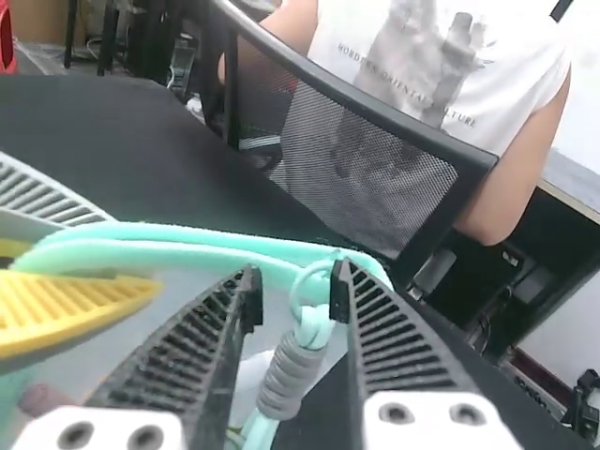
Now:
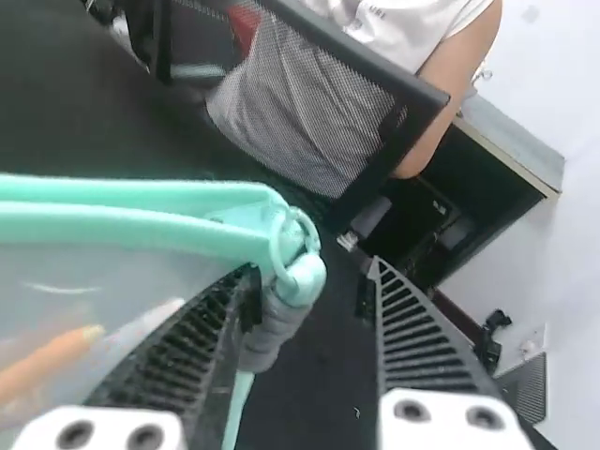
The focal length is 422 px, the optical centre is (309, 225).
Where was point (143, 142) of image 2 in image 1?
[222, 204]
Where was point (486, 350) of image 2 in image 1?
[580, 415]
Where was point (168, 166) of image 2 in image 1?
[242, 223]
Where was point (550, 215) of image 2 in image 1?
out of view
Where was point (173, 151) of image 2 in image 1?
[247, 210]
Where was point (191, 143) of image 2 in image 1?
[262, 203]
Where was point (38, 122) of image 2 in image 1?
[139, 190]
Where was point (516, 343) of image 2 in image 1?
out of view
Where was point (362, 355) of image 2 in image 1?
hidden
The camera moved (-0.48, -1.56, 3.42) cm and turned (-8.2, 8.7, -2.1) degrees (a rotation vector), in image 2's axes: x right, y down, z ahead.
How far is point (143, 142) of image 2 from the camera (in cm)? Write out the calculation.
Same point in image 1: (222, 204)
Lens distortion: small
Corrected for the turn = (222, 204) rotated by (8.2, -8.7, 2.1) degrees = (152, 136)
Parallax in x = 152 − 143 = 9 px, too small to triangulate
Depth by eye ≈ 43.6 cm
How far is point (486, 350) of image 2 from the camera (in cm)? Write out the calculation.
Same point in image 1: (580, 415)
Lens distortion: small
Corrected for the turn = (580, 415) rotated by (8.2, -8.7, 2.1) degrees = (481, 342)
Parallax in y = 342 − 350 = -8 px, too small to triangulate
Depth by eye ≈ 160.8 cm
